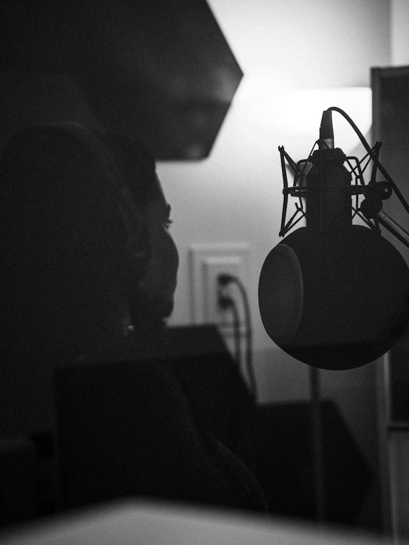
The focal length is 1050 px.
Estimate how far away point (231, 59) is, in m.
1.57
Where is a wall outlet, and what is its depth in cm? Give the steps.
Pixel: (208, 280)
Edge pixels: (204, 323), (224, 244)
Span in pixels = √((224 - 204)² + (323 - 244)²) = 81 px
True span ≈ 12.0 cm
Depth = focal length × true span / span in pixels = 1050 × 12.0 / 81 = 155.6 cm
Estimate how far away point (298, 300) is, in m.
1.53
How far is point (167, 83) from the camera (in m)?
1.59
